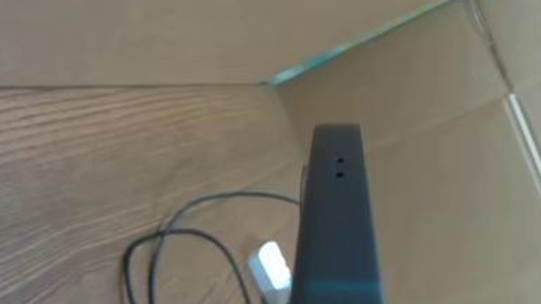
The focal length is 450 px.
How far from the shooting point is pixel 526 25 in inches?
31.49

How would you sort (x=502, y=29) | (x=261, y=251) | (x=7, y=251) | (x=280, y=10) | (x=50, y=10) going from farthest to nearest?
(x=502, y=29) → (x=261, y=251) → (x=280, y=10) → (x=7, y=251) → (x=50, y=10)

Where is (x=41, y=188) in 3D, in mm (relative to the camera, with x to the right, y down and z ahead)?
(-191, 32, 414)

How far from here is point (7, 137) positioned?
1.344ft

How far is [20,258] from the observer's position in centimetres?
37.3

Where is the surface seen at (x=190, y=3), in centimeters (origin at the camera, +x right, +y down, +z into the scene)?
(-7.0, -13.3, 42.5)

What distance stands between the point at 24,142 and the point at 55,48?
0.087m

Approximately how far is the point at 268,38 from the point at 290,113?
0.371m

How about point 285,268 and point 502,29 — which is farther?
point 502,29

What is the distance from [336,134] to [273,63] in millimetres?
706

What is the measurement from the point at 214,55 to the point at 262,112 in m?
0.298

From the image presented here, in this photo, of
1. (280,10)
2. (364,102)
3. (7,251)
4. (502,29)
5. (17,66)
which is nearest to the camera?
(7,251)

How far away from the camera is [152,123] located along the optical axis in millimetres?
583

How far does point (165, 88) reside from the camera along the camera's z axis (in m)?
0.639

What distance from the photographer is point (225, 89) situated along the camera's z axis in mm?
791

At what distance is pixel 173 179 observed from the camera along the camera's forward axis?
57.2 centimetres

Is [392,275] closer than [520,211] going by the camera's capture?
No

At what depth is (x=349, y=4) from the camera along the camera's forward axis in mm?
647

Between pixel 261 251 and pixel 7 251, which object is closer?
pixel 7 251

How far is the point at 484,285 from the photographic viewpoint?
0.895 metres

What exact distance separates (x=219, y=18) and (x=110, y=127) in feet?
0.543

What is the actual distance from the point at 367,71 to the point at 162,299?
632 mm

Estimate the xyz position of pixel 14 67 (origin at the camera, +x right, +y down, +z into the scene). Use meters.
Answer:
(-0.205, -0.068, 0.404)
